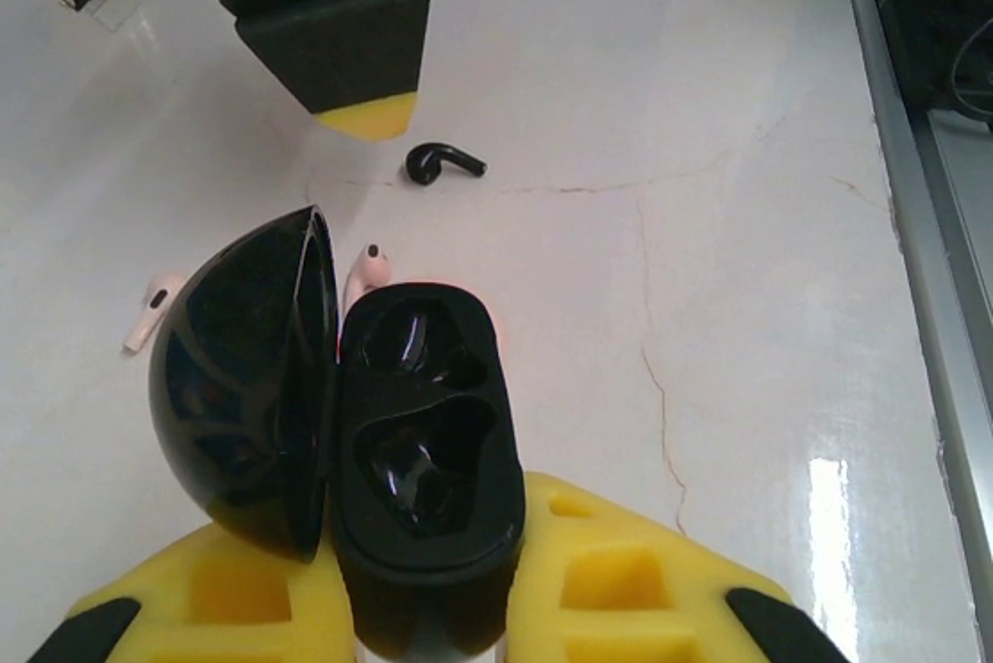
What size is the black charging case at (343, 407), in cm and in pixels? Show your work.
Physical span ≈ 4.4 cm
Endpoints: (191, 281), (517, 551)
Span in pixels = sqrt((517 - 191)^2 + (551 - 281)^2) = 423 px
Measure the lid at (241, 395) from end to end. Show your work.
Physical span ≈ 3.2 cm
Endpoints: (237, 529), (248, 234)
Span in pixels = sqrt((248 - 237)^2 + (529 - 234)^2) = 295 px
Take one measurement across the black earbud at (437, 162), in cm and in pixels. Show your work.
Physical span ≈ 2.8 cm
Endpoints: (405, 168), (472, 156)
Span in pixels = sqrt((472 - 405)^2 + (168 - 156)^2) = 68 px
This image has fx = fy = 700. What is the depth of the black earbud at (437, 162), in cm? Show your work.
Depth = focal length * physical span / span in pixels = 700 * 2.8 / 68 = 28.8 cm
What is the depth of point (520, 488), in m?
0.075
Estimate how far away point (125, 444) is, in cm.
22.4
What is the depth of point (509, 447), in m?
0.079
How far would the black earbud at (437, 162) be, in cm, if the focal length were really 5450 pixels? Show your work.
Depth = focal length * physical span / span in pixels = 5450 * 2.8 / 68 = 224.4 cm
